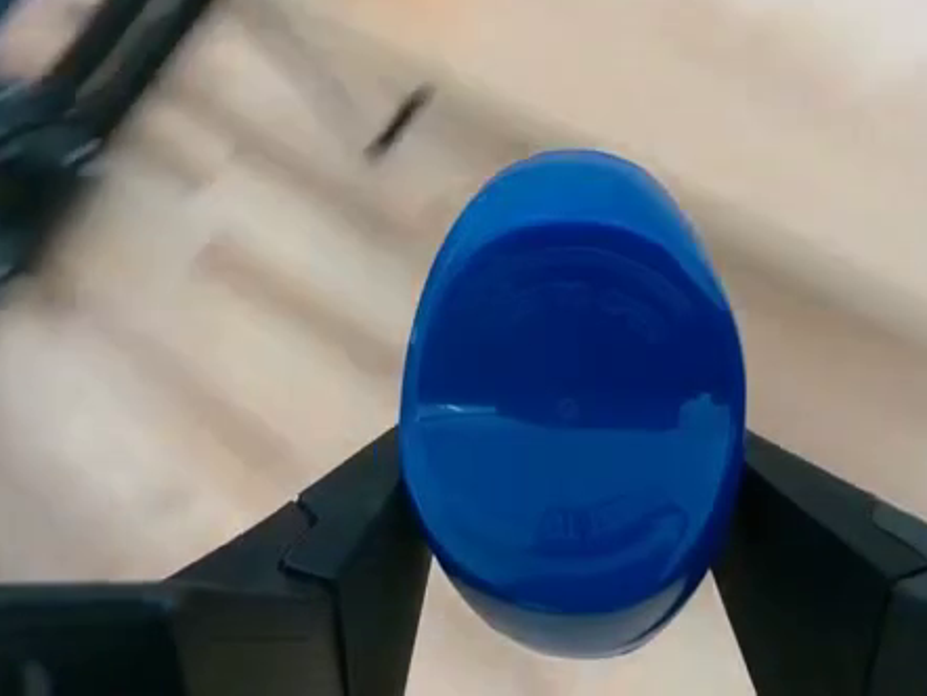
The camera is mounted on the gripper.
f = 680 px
Q1. depth from camera for the blue bottle
Answer in a sentence.
A1. The camera is 7.7 cm from the blue bottle.

Q2. Please estimate the real-world length of the blue bottle, taking its longest visible dimension. Tell me briefly.
A2. Looks like 6.7 cm.

Q3. is the blue bottle over 7.9 cm wide
(Y/N)
A3. N

